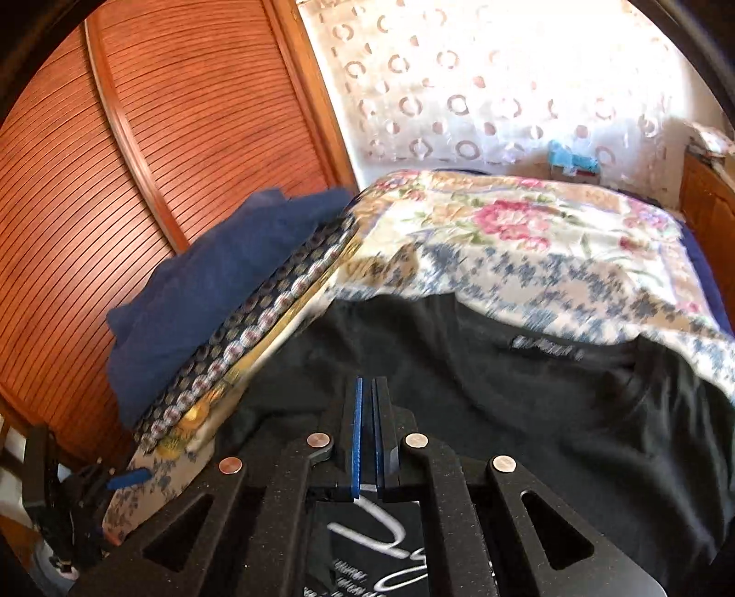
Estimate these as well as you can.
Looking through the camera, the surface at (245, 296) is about 24.1 cm away.
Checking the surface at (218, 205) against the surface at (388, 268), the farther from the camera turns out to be the surface at (218, 205).
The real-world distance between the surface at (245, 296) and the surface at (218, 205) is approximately 68.2 cm.
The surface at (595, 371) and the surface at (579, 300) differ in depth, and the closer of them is the surface at (595, 371).
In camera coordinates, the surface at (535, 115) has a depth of 116.5 cm.
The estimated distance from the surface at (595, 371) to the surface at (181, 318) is 33.5 cm.
